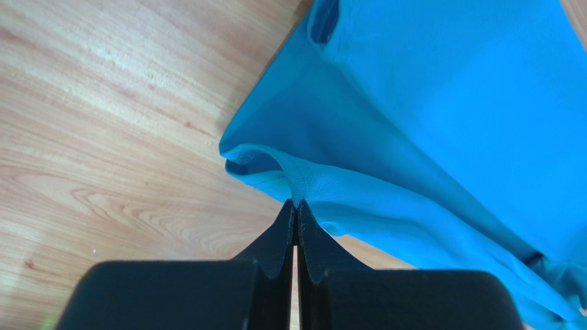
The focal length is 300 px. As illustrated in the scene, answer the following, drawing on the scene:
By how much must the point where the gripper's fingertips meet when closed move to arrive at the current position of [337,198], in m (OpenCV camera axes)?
(0.030, 0.004, 0.070)

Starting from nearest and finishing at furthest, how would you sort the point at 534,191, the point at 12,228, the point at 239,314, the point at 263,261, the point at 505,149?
the point at 239,314, the point at 263,261, the point at 12,228, the point at 505,149, the point at 534,191

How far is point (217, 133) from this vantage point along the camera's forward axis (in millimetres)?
195

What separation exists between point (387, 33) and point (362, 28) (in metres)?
0.017

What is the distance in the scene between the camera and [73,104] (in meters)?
0.168

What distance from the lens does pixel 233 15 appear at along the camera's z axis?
160 mm

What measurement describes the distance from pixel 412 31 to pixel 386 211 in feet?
0.440

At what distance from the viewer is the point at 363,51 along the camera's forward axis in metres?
0.182

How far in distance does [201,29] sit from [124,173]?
0.354ft

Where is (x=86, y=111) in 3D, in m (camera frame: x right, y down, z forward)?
(-0.123, -0.033, 0.172)

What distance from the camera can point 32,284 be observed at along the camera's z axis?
0.232 metres

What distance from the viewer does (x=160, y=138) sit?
18.9cm

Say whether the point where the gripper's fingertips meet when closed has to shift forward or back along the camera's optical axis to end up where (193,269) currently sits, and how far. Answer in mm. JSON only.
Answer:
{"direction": "back", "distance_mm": 117}

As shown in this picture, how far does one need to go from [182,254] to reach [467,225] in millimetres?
265

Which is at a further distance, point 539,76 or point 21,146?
point 539,76

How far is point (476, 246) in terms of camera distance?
0.931 feet

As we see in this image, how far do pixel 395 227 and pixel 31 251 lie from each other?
0.923ft

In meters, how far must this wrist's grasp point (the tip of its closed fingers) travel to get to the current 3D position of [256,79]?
0.083

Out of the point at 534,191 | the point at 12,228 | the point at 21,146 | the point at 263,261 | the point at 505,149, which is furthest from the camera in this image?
the point at 534,191

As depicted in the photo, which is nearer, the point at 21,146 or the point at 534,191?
the point at 21,146

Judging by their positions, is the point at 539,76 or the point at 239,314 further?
the point at 539,76

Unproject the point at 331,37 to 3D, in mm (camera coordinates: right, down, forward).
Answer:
(20, -76, 172)

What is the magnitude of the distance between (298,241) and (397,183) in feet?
0.562

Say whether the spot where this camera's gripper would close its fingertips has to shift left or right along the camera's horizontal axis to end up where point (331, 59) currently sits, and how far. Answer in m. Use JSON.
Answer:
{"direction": "right", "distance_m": 0.022}

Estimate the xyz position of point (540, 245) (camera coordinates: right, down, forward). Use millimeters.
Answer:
(271, 87, 328)

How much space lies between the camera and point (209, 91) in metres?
0.179

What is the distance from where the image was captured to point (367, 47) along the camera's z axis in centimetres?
18.2
